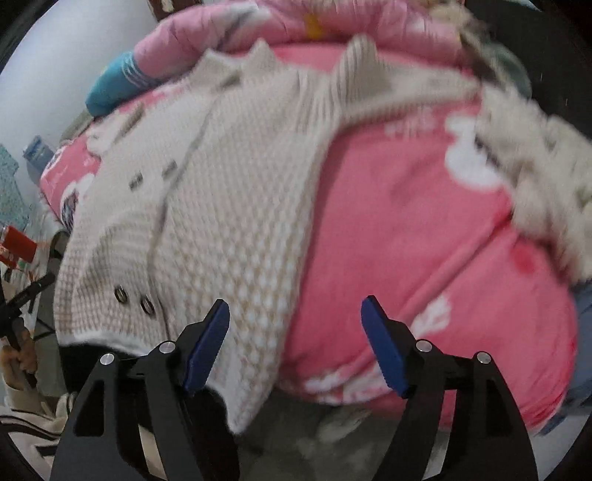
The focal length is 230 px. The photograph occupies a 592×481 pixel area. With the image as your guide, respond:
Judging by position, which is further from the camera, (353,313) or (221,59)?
(221,59)

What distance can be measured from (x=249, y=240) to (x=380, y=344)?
157 millimetres

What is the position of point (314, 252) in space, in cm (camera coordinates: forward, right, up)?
(22.1, 2.0, -0.7)

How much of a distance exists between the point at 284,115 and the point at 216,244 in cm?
20.4

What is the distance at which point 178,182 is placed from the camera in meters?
0.261

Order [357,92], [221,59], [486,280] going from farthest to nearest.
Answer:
1. [221,59]
2. [357,92]
3. [486,280]

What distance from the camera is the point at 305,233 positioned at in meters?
0.205

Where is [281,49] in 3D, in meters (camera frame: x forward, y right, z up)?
(0.532, -0.038, 0.626)

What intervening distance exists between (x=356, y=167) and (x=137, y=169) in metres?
0.354

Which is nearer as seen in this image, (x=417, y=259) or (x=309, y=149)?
(x=417, y=259)

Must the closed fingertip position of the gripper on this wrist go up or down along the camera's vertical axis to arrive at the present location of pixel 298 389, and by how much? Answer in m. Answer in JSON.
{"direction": "down", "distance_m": 0.087}

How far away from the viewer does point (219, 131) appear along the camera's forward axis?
28.1 centimetres

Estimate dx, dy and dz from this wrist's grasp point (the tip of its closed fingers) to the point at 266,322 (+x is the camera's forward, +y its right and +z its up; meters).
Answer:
(0.047, -0.023, -0.026)

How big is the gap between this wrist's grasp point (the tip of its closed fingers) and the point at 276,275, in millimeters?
66

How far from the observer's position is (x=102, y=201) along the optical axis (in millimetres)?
301

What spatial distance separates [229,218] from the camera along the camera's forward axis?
0.228 m

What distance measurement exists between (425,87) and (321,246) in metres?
0.408

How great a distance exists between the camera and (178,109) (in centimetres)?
36.6

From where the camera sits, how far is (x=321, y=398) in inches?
6.30

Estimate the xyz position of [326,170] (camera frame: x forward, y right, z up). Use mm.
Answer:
(261, 39, 89)

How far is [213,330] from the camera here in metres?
0.088

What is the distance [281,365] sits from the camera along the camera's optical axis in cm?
17.7

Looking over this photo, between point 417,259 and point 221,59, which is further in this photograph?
point 221,59

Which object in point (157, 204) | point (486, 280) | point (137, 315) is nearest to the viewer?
point (486, 280)

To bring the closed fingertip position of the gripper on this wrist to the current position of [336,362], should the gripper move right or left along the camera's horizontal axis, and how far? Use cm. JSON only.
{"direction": "right", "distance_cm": 3.5}

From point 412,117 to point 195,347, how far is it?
15.45 inches
